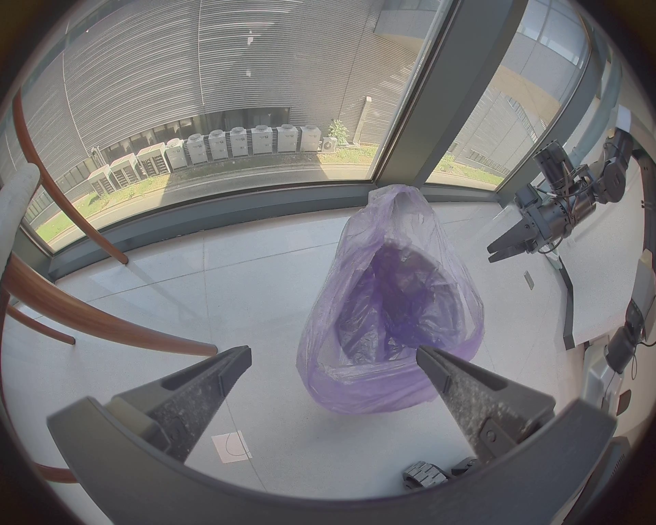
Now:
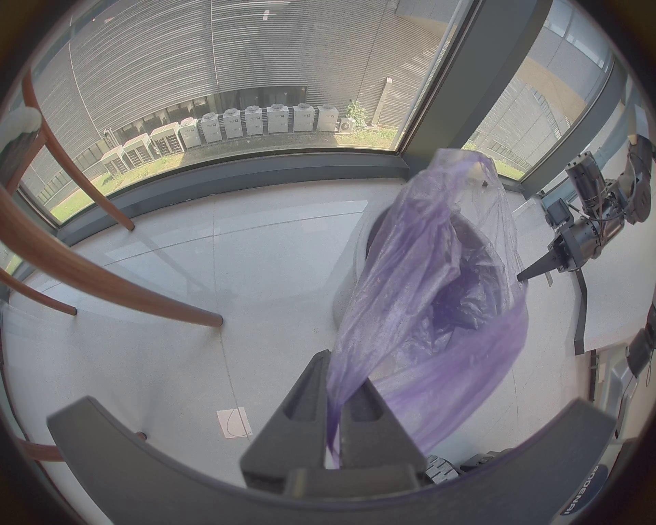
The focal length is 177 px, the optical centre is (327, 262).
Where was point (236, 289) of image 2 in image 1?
[227, 320]
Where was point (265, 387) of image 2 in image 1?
[259, 407]
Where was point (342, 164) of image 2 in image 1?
[320, 198]
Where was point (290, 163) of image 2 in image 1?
[272, 199]
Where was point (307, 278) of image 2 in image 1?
[291, 307]
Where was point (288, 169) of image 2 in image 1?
[270, 205]
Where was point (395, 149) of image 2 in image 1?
[370, 176]
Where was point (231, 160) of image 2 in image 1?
[217, 197]
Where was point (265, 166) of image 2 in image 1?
[249, 204]
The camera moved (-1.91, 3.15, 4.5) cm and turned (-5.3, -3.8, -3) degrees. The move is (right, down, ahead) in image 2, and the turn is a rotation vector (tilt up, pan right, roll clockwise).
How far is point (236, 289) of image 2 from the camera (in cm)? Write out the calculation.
Match in image 1: (227, 320)
Lens distortion: too large to triangulate
Estimated depth ≈ 34.3 cm
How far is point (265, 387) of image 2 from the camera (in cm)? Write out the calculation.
Match in image 1: (259, 407)
Lens distortion: too large to triangulate
Estimated depth ≈ 28.2 cm
